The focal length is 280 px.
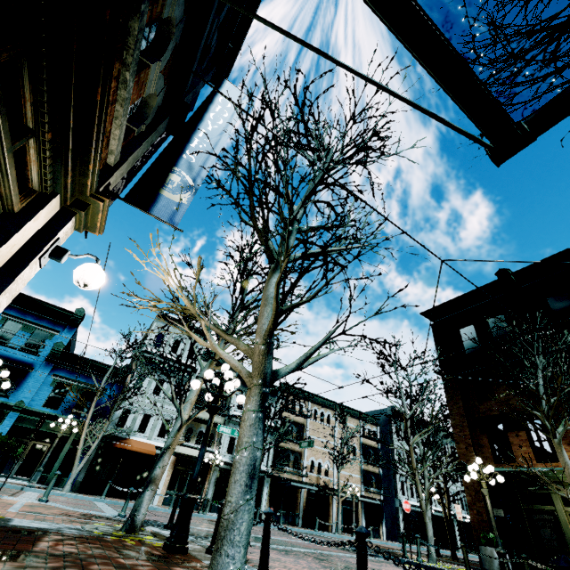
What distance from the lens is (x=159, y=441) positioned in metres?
22.9

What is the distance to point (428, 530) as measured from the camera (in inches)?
497

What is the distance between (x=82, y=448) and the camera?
57.4ft

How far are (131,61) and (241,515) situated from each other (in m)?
4.81

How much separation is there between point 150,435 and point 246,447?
2391 centimetres

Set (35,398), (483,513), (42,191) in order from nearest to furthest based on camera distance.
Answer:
(42,191) < (483,513) < (35,398)

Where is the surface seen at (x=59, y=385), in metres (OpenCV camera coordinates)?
(-16.60, 7.37, 20.95)

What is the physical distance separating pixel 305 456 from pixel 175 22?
33.0 metres

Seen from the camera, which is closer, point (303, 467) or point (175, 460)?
point (175, 460)

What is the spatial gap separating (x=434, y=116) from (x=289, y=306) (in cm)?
266

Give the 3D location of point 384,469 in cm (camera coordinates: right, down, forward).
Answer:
(1214, 2259, 3484)

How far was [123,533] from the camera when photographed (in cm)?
624

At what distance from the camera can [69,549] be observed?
4344 mm

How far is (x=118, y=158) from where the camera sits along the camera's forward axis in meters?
3.95

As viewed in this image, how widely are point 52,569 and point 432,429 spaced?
16.0 m

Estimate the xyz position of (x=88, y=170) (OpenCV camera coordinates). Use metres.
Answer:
(-2.08, -1.21, 3.02)

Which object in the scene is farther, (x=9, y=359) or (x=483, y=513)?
(x=9, y=359)

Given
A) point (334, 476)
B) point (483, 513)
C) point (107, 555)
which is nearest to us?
point (107, 555)

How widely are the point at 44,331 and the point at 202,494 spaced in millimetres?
17726

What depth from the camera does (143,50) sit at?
3611 mm

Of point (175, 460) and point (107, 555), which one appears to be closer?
point (107, 555)

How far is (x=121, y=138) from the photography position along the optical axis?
3.66 metres

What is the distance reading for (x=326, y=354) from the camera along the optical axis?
15.0ft
